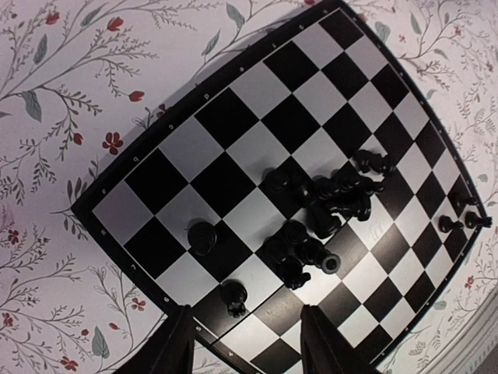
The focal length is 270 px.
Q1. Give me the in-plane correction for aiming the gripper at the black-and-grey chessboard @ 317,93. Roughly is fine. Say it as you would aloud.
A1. Fifty millimetres to the right; sixty-eight millimetres up.

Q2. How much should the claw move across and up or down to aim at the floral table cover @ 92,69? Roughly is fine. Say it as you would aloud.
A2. One hundred twenty-six millimetres to the left; ninety-four millimetres up.

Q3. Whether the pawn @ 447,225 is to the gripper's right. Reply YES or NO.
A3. YES.

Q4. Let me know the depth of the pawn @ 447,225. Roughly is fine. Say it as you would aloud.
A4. One hundred eighty-nine millimetres.

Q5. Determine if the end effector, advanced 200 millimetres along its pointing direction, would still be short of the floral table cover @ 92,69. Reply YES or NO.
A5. NO.

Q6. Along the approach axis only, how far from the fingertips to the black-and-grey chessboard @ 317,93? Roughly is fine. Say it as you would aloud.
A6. One hundred thirty millimetres.

